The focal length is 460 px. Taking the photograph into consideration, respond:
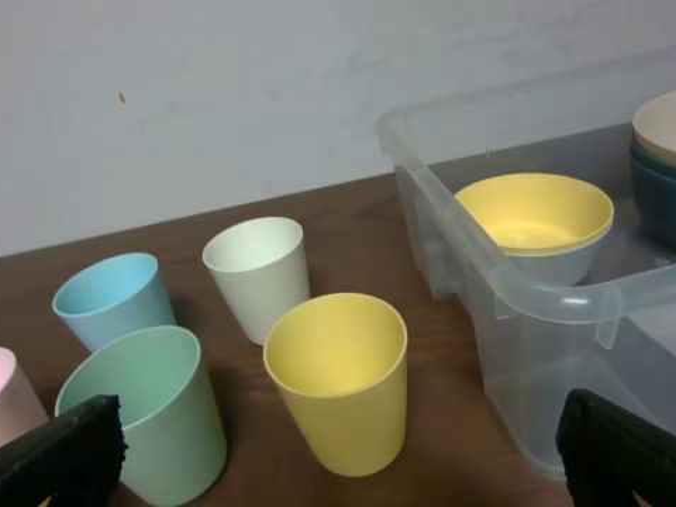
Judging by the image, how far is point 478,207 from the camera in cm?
39.9

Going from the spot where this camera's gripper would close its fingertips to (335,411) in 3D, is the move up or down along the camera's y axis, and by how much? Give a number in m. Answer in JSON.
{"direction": "down", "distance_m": 0.041}

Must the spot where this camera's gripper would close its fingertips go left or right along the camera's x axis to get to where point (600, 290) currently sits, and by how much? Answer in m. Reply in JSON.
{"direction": "right", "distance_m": 0.093}

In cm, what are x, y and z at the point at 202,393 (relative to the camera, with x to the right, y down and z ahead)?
(-7.4, 7.6, 24.6)

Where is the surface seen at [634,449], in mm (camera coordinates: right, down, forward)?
(43, 29, 67)

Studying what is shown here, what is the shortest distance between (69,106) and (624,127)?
0.583m

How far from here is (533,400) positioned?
0.675ft

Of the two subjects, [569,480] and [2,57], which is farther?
[2,57]

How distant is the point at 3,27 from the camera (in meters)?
0.482

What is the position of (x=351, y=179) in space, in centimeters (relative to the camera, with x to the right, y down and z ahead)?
(1.8, -9.8, 60.9)

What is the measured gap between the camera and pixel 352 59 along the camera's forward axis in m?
0.530

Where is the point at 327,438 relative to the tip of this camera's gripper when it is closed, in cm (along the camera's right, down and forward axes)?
(-0.3, 6.1, 13.8)

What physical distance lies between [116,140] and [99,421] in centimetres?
54.6

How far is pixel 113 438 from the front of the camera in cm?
9.1

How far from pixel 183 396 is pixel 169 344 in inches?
2.22

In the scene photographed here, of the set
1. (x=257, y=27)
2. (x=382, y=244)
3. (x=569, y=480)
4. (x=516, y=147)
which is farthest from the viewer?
(x=257, y=27)

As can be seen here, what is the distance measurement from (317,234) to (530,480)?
0.325m

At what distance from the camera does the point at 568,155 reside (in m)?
0.411

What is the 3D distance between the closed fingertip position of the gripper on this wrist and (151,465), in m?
0.181

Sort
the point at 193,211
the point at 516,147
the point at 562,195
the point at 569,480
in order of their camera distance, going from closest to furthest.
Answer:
the point at 569,480 < the point at 562,195 < the point at 516,147 < the point at 193,211

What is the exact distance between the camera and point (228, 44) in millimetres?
510

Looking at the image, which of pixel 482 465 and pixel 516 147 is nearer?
pixel 482 465

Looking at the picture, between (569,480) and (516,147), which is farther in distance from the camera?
(516,147)

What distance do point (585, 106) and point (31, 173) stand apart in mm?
621

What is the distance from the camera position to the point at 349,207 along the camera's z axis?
0.544m

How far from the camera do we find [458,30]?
1.718 feet

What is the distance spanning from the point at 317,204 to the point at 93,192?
0.291 m
